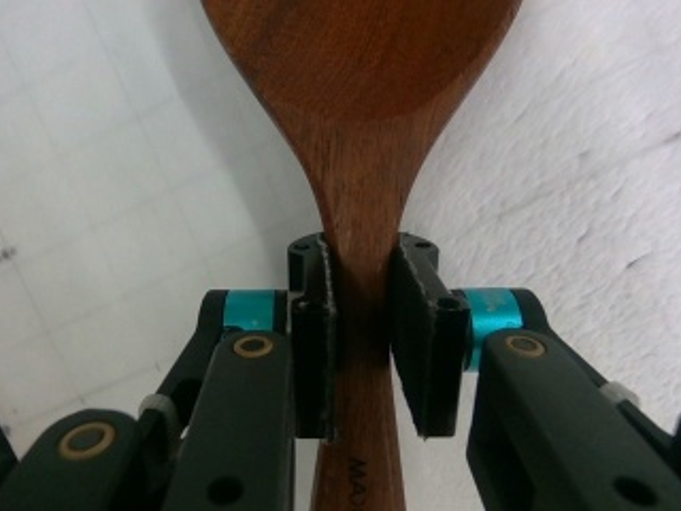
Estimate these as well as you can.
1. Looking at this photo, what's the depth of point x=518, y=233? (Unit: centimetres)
Seen from the camera, point x=518, y=233 lies at a depth of 11.5 centimetres.
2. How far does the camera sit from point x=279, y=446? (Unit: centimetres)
Along the camera's viewing axis, point x=279, y=446 is 4.9 centimetres out.
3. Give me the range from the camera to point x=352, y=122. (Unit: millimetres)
From the viewpoint of this photo, point x=352, y=122 is 84 millimetres away.
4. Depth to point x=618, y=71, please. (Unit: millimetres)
Point x=618, y=71 appears at a camera distance of 111 millimetres.
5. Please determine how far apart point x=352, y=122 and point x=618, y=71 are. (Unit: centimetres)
The distance of point x=352, y=122 from point x=618, y=71 is about 7.0 centimetres.
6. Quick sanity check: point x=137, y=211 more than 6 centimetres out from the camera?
yes
